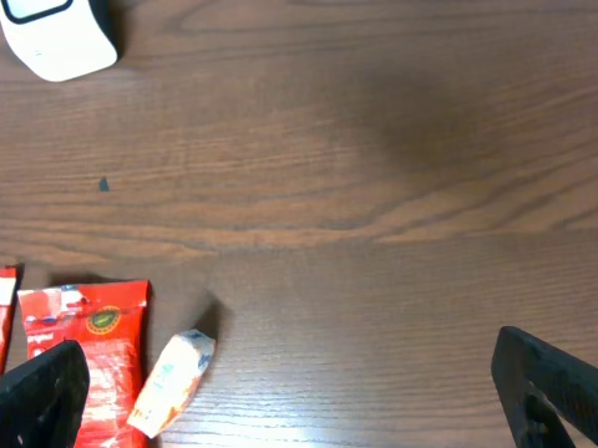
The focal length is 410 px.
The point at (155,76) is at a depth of 0.405 metres.
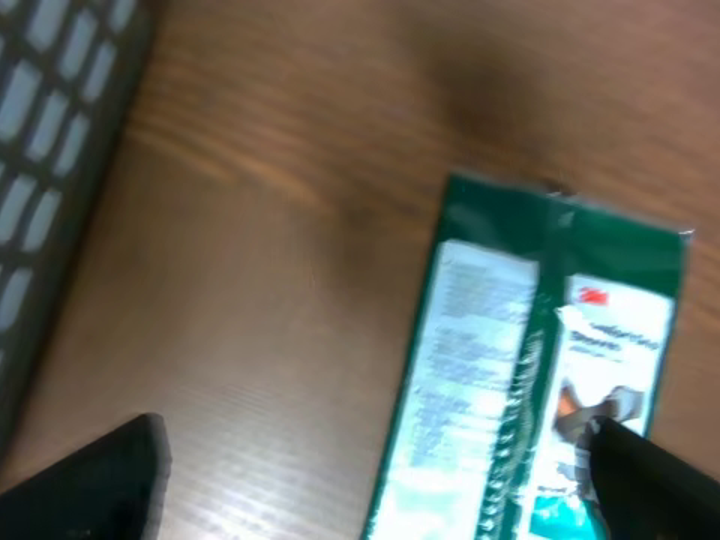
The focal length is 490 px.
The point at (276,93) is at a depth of 0.276 metres.
